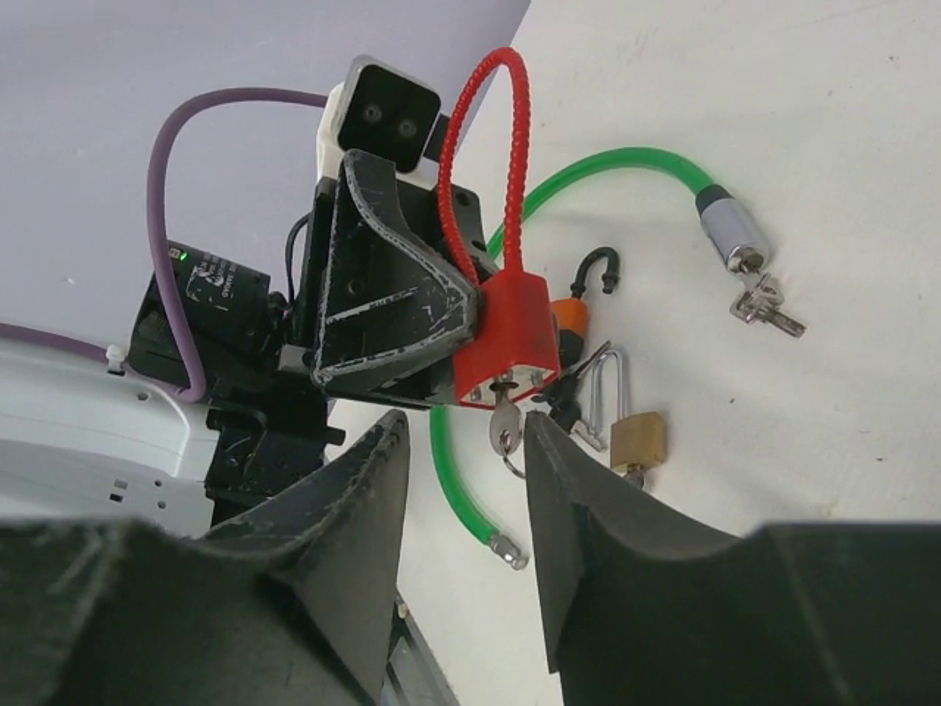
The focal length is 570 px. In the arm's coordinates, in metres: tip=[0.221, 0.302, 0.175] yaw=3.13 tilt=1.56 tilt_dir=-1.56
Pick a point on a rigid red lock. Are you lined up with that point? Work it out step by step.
Rigid red lock: pixel (509, 343)
Where the gripper would land, going straight down: (506, 440)
Gap right in the picture ≈ 0.015 m
Gap up in the picture ≈ 0.018 m
Picture right, in the arm's axes = (cos(yaw), sin(yaw)) = (cos(3.13), sin(3.13)) = (-1.000, 0.012)
Picture up, in the arm's axes = (-sin(yaw), cos(yaw)) = (-0.012, -1.000)
Move = gap right × picture right + gap up × picture up = 0.015 × (-1.000, 0.012) + 0.018 × (-0.012, -1.000) = (-0.015, -0.018) m
Goal = tip + move = (0.221, 0.302) + (-0.015, -0.018) = (0.206, 0.284) m
Distance to move = √((-0.015)² + (-0.018)²) = 0.023 m
Lined up (within 0.02 m)? 0.023 ≥ 0.02, so no
